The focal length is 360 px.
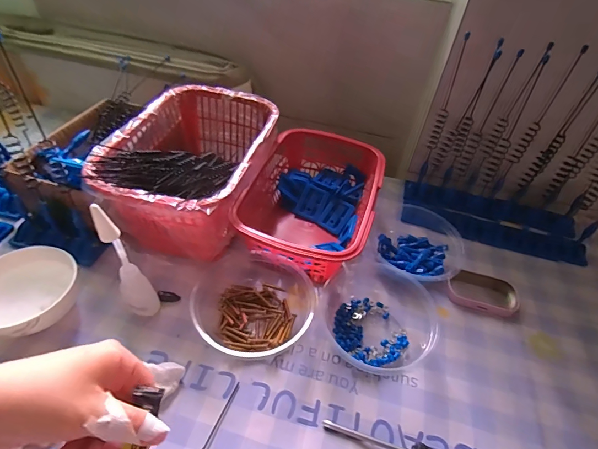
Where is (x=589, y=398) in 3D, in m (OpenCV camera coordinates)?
(0.283, 0.170, 0.340)

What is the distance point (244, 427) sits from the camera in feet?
1.001

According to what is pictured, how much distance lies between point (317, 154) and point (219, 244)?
218mm

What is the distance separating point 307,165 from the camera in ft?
1.719

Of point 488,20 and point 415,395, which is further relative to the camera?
point 488,20

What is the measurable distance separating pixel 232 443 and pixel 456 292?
28.6 centimetres

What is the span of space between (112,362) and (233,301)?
14.4cm

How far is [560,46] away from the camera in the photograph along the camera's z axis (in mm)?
379

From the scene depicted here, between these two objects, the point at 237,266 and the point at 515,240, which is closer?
the point at 237,266

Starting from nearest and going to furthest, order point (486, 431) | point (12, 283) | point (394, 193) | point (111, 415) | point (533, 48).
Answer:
point (111, 415) < point (486, 431) < point (12, 283) < point (533, 48) < point (394, 193)

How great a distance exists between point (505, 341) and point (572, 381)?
68mm

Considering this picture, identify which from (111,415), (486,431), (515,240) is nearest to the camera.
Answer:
(111,415)

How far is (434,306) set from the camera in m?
0.403

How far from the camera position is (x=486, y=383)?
1.127ft

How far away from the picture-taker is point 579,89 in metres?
0.390

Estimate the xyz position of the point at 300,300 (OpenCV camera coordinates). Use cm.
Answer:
(0.1, 8.4, 39.3)

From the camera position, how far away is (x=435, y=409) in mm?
325

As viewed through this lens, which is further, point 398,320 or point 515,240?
point 515,240

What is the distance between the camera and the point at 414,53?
0.550 m

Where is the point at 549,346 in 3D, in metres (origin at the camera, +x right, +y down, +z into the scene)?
(0.268, 0.131, 0.375)

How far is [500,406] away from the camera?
1.078 feet

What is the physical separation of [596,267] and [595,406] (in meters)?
0.198

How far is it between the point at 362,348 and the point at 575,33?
0.395 m
